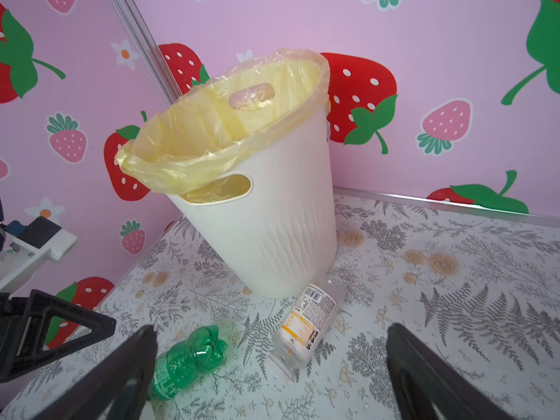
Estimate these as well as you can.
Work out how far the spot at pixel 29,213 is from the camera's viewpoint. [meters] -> 0.47
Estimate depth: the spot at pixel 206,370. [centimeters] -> 35
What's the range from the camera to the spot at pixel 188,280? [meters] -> 0.52
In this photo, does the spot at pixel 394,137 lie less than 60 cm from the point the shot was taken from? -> Yep
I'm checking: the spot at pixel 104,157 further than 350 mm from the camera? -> Yep
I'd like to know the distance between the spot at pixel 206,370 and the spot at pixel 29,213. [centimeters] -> 48
